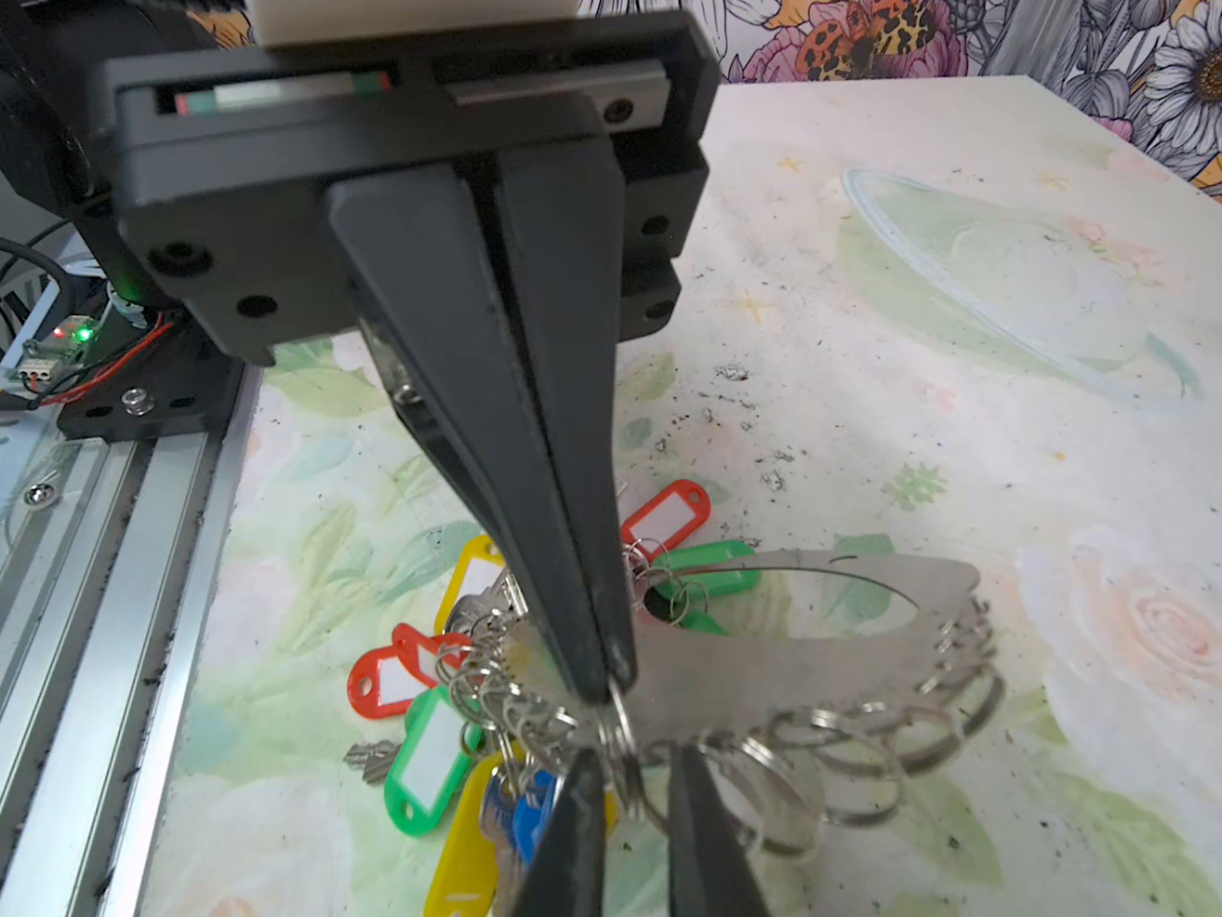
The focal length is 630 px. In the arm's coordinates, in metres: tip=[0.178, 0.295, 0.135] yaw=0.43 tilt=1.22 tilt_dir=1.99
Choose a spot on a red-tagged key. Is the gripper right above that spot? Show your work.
Red-tagged key: at (680, 509)
Spot straight below the gripper: (626, 784)
Gap right in the image ~ 0.028 m
Gap up in the image ~ 0.133 m
Image right, in the arm's axes = (cos(yaw), sin(yaw)) = (cos(0.43), sin(0.43)) = (0.909, 0.417)
Image up, in the arm's axes = (-sin(yaw), cos(yaw)) = (-0.417, 0.909)
Move = gap right * image right + gap up * image up = 0.028 * (0.909, 0.417) + 0.133 * (-0.417, 0.909) = (-0.030, 0.133) m
New position = tip + move = (0.178, 0.295) + (-0.030, 0.133) = (0.148, 0.428) m
Length of the move = sqrt((-0.030)**2 + 0.133**2) = 0.136 m
Lined up (within 0.02 m)? 0.136 >= 0.02, so no
